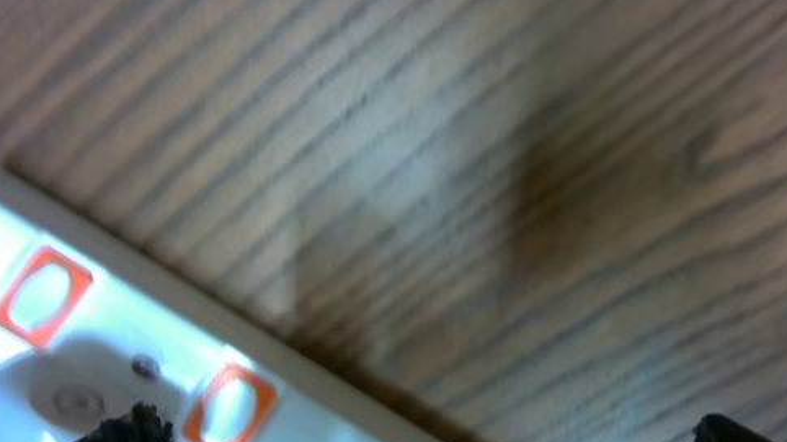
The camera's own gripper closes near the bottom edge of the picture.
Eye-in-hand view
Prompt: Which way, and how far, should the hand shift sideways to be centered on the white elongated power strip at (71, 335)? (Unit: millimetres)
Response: Left by 89mm.

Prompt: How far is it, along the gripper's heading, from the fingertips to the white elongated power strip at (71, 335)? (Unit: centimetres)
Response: 3.5cm.

